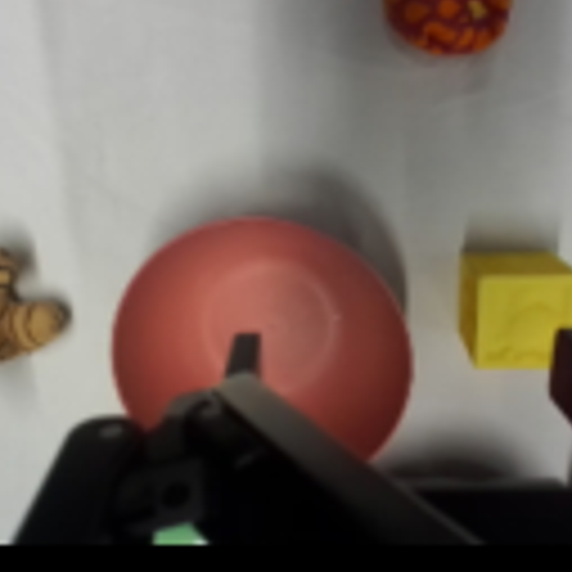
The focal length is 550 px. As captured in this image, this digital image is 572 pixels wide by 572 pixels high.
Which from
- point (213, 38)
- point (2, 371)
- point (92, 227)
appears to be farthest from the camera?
point (2, 371)

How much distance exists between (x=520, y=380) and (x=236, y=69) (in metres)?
0.27

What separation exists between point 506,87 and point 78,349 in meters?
0.33

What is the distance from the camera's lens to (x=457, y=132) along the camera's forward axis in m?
0.32

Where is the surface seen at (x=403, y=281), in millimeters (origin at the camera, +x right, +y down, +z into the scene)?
(76, -3, 353)

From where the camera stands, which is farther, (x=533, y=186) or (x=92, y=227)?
(x=92, y=227)

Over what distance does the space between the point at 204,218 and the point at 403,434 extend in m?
0.20

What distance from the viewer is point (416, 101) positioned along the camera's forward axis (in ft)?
1.05

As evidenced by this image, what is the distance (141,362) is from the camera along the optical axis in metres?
0.34

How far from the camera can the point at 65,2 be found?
0.32 metres

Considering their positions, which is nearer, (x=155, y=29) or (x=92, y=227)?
(x=155, y=29)

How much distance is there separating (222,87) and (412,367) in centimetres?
20.1

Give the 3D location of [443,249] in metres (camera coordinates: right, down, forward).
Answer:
(0.101, -0.023, 0.345)

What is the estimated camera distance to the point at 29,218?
14.39 inches

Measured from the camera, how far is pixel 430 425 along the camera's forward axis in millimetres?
383

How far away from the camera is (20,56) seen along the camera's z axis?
0.33m

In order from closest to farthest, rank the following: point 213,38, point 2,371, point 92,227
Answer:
point 213,38, point 92,227, point 2,371

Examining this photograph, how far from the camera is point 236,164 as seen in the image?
341mm

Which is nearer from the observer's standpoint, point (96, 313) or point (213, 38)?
point (213, 38)

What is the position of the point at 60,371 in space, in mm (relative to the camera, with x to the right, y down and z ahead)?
(-162, 61, 398)

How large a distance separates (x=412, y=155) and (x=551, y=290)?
0.11 metres

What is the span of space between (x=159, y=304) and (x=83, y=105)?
0.437ft

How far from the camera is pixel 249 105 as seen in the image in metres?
0.33
